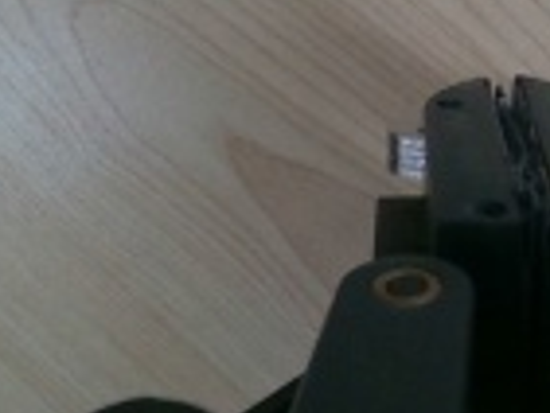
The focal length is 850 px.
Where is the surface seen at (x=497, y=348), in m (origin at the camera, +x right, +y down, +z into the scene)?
(0.022, 0.014, 0.082)

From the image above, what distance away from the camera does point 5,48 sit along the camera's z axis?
187mm

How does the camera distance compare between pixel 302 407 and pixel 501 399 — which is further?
pixel 501 399

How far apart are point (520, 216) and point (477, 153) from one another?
13 mm

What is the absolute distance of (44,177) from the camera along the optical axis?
0.638 ft

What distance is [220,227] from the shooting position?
188mm

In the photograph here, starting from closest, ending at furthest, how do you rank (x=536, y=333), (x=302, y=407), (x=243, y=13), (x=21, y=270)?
(x=302, y=407) < (x=536, y=333) < (x=243, y=13) < (x=21, y=270)

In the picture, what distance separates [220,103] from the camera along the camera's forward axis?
178 mm

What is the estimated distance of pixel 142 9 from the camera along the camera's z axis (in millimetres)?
177

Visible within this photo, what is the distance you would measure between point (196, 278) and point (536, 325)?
0.12 m

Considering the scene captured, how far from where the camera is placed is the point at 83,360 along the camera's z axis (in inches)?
8.14

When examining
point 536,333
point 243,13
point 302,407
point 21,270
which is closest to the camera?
point 302,407

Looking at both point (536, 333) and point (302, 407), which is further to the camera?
point (536, 333)

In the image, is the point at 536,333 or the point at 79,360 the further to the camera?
the point at 79,360

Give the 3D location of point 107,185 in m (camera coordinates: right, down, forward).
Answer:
(-0.035, -0.005, 0.191)

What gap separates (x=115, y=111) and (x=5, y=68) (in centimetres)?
2.5

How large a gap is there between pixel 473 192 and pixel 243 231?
0.349 feet

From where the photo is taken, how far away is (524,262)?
8.1 cm

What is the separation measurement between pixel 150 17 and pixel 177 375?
0.262ft

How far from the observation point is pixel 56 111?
189mm

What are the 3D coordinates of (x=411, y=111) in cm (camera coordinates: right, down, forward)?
(2.7, -1.9, 16.8)

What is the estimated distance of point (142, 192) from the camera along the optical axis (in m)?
0.19
